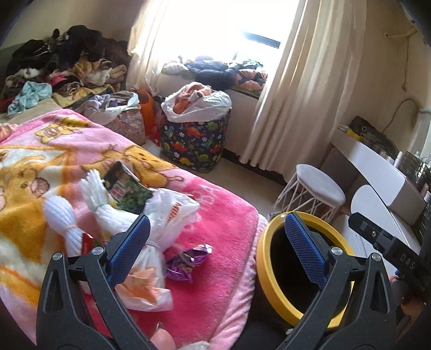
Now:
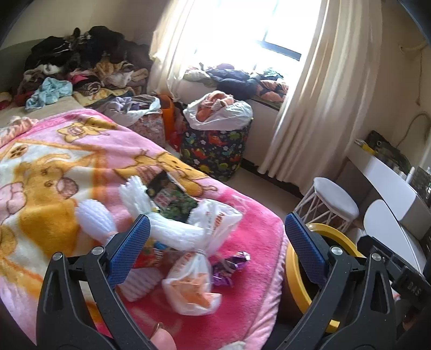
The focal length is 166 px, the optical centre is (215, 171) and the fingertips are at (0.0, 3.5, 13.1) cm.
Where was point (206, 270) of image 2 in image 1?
[157, 264]
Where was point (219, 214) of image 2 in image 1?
[175, 204]
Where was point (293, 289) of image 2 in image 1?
[264, 285]
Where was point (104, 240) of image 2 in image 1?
[64, 233]
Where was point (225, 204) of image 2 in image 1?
[182, 194]
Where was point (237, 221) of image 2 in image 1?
[193, 210]
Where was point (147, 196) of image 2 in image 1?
[104, 189]
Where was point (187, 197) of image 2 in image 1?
[142, 188]
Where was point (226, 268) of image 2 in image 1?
[186, 261]
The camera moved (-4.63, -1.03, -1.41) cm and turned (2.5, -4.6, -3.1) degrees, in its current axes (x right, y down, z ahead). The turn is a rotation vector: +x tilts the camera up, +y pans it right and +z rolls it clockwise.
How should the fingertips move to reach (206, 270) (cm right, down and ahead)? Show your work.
Match in image 1: (157, 264)
Lens distortion: too large to triangulate
Depth by eye ≈ 16.5 cm
Right of the camera ≈ -1.0 cm
Down from the camera ≈ 11.4 cm
From the fingertips = (right, down, depth) - fingertips = (-1.0, 11.4, 16.5) - (0.0, 3.5, 13.1) = (-1.0, 7.9, 3.4) cm
Between the fingers? no
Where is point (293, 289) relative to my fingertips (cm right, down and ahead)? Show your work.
Match in image 1: (264, 285)
Lens distortion: too large to triangulate
Depth by eye ≈ 18.5 cm
Right of the camera ≈ 12.0 cm
Down from the camera ≈ 18.2 cm
From the fingertips = (right, down, depth) - fingertips = (12.0, 18.2, 18.5) - (0.0, 3.5, 13.1) = (12.0, 14.7, 5.4) cm
Between the fingers? no
